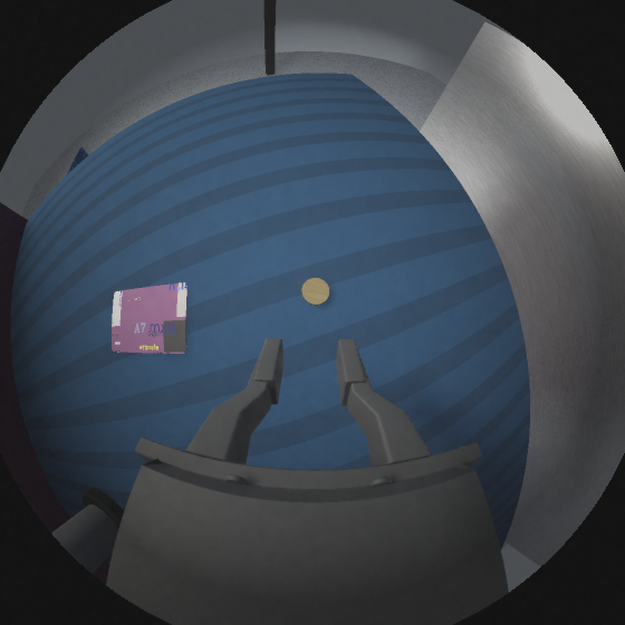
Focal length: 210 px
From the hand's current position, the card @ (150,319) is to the left.
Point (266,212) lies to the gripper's left.
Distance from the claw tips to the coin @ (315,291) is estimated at 62 millimeters.
